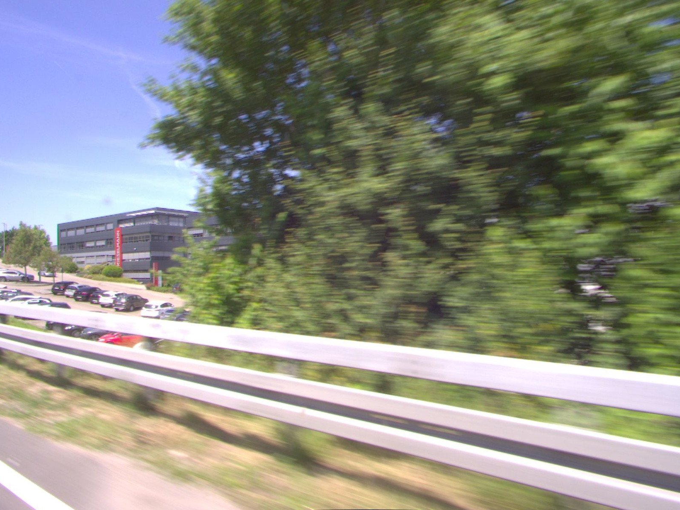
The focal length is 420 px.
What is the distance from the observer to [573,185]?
16.9ft

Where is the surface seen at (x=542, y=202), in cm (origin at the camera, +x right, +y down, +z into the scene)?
(261, -65, 523)

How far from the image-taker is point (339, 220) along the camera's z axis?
733 centimetres

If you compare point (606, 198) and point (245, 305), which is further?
point (245, 305)

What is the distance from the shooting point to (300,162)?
22.7 ft

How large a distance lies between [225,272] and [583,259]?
6784 mm

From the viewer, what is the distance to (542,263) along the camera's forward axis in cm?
529

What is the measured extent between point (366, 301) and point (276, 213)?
3.88 metres

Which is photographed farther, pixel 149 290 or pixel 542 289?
pixel 149 290

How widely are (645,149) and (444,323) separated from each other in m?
3.24

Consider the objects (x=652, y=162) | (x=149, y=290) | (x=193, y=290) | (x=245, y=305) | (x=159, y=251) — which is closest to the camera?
(x=652, y=162)

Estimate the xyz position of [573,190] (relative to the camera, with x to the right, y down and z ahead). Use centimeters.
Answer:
(297, -79, 515)

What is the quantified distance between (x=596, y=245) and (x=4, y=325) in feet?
28.2

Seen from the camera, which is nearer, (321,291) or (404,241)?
(404,241)

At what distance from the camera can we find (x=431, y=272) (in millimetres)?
5845

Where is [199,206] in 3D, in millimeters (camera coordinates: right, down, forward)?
(-3847, -1269, 11712)

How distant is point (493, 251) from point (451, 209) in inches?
46.5

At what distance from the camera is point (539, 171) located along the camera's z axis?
5645 millimetres

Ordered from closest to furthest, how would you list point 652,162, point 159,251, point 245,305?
point 652,162 → point 245,305 → point 159,251

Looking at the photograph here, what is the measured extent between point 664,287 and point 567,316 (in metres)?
1.12

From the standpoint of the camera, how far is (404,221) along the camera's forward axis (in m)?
5.82

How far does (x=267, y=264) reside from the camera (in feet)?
27.0

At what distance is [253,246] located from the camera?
31.8 ft
